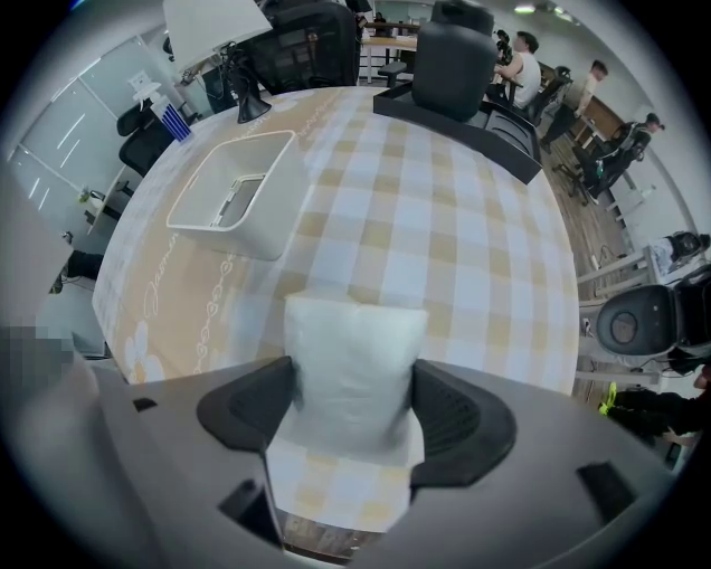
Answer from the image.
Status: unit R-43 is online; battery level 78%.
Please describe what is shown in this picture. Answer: A gripper holds a soft white packet above a table with a checked cloth, on which there are an open white container, a lamp and a black tray, while several people are visible in the room beyond.
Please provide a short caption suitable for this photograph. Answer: A gripper at work over a checked tablecloth in a busy indoor workspace.
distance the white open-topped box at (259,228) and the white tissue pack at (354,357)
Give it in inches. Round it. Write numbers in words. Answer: five inches
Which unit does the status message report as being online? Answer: The status message reports that unit R-43 is online.
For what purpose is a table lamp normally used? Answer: A table lamp is normally used to provide light in the area around it.
